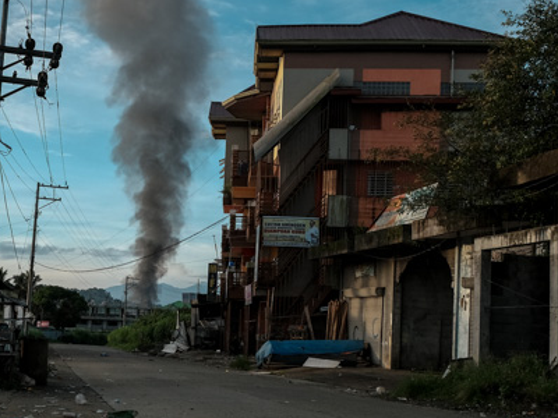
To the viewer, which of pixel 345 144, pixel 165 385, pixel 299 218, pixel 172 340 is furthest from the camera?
pixel 172 340

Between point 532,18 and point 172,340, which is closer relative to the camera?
point 532,18

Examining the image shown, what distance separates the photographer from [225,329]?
41.7 metres

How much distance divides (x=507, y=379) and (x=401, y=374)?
7.54 metres

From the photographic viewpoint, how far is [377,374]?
22.3 meters

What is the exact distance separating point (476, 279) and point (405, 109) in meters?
19.7

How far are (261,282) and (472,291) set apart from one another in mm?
15019

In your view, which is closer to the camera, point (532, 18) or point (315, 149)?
point (532, 18)

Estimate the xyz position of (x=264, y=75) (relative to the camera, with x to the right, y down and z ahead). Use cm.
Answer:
(-82, -651, 4204)

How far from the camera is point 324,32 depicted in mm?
39784

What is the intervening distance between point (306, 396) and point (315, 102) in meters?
21.5

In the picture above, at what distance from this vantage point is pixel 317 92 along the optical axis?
35569 mm

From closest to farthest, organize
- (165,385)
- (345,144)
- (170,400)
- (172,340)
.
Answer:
(170,400) < (165,385) < (345,144) < (172,340)

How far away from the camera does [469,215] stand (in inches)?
781

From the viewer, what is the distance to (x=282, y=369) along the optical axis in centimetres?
2473

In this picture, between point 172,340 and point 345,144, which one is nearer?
point 345,144

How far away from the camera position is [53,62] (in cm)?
2039

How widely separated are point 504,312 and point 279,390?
552 centimetres

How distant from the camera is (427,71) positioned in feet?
130

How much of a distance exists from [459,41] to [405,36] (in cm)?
234

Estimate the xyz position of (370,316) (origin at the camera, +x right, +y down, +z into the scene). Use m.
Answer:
(2.78, 3.40, 26.71)

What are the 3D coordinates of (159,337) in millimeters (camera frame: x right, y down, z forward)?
(-7408, 8070, 51363)

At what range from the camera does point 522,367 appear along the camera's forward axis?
15290 mm
